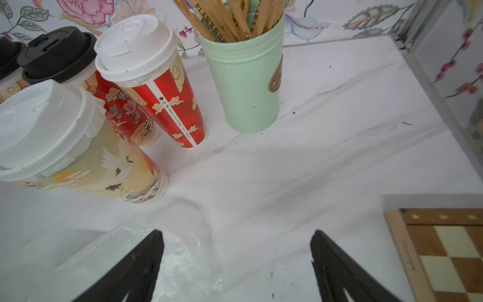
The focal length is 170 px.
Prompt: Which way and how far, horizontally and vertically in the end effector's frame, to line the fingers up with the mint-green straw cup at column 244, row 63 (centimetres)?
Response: Go 0.8 cm right and 7.9 cm up.

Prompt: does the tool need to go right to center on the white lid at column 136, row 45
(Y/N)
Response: N

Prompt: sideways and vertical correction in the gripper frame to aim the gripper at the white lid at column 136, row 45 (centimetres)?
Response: Go 9.2 cm left and 9.4 cm up.

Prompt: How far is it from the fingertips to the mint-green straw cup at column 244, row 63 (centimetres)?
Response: Looks like 16.9 cm.

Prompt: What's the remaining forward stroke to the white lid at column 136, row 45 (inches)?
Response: Still 4.4 in.

